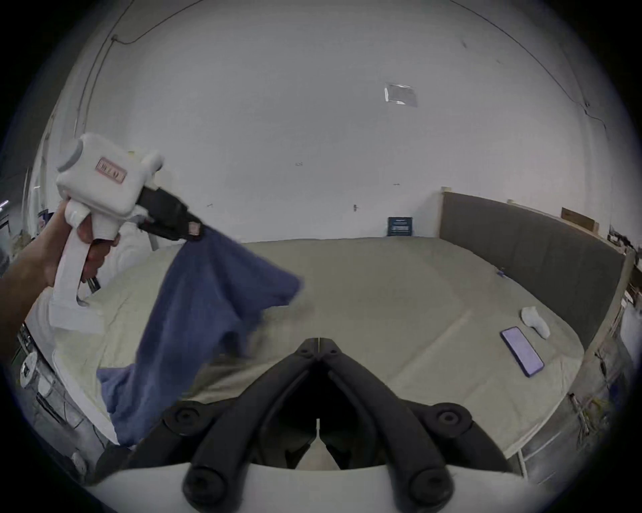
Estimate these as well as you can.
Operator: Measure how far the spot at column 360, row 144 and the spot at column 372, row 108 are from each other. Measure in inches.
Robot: 10.5 inches
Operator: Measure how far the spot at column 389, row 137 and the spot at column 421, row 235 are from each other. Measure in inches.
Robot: 27.2 inches
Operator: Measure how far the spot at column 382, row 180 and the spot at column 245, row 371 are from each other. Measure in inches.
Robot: 46.1 inches
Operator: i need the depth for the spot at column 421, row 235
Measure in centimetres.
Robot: 120.3 centimetres
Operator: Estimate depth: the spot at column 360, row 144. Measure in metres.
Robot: 1.006 metres
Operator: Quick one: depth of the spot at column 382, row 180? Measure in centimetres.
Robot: 108.4 centimetres
